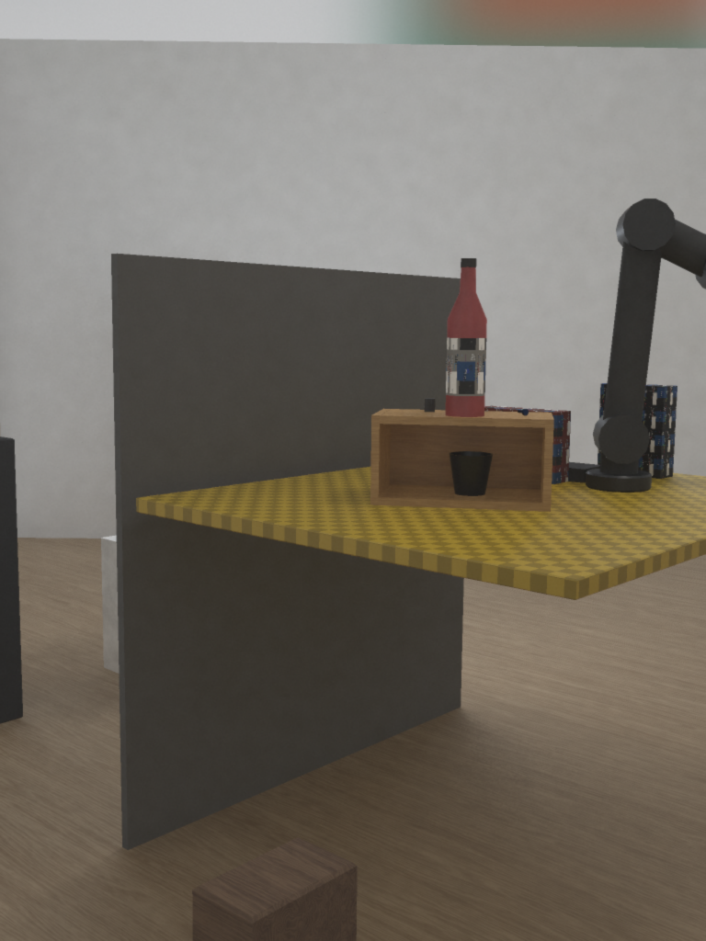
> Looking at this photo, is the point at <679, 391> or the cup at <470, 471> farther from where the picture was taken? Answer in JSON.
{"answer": "point at <679, 391>"}
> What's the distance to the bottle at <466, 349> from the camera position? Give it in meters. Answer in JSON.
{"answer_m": 2.01}
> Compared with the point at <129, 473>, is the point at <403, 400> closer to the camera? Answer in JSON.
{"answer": false}
